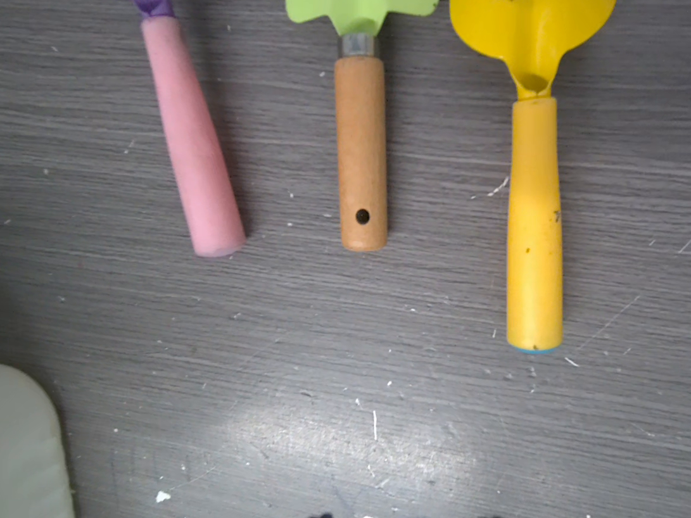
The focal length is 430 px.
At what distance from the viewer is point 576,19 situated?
157 mm

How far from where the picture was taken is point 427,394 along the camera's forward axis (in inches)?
8.81

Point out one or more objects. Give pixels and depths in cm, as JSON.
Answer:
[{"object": "green shovel", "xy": [360, 109], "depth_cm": 19.8}, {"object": "purple shovel", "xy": [185, 109], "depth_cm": 22.1}, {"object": "loose yellow shovel", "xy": [533, 208], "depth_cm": 17.0}]

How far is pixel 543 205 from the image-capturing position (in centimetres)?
16.8

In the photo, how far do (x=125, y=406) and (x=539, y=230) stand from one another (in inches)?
10.67

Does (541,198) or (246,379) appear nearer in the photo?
(541,198)

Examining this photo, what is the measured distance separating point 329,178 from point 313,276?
0.163 ft

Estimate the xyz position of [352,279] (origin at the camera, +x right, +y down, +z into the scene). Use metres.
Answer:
(0.005, 0.011, 0.233)

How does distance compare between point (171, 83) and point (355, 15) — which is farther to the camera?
point (171, 83)

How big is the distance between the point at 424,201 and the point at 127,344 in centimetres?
20.2

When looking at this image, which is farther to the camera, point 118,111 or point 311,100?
point 118,111

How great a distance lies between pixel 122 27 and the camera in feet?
0.866

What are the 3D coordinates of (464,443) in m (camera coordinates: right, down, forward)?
(0.065, 0.094, 0.219)

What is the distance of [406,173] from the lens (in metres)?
0.217

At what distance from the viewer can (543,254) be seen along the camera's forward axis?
0.171 metres

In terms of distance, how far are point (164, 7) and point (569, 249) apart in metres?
0.215

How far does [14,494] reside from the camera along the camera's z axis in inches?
10.28

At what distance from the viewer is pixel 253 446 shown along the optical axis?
265mm
